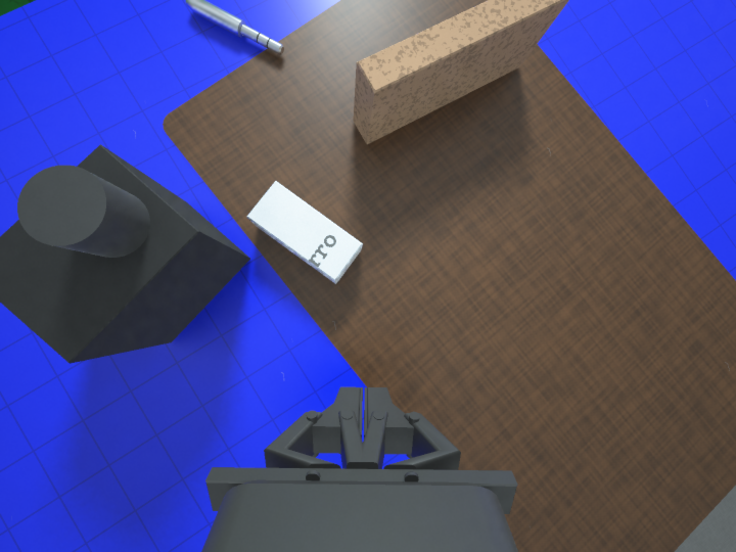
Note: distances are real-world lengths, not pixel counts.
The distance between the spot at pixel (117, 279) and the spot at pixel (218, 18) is 190 mm.
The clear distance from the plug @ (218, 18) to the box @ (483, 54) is 65 mm.
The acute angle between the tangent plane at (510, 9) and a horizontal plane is 0 degrees.
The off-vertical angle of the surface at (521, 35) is 0 degrees.
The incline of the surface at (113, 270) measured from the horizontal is 0 degrees.
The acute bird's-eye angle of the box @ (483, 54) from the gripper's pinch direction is 30 degrees.
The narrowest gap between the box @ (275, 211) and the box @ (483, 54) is 61 mm.
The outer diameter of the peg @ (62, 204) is 27 mm.
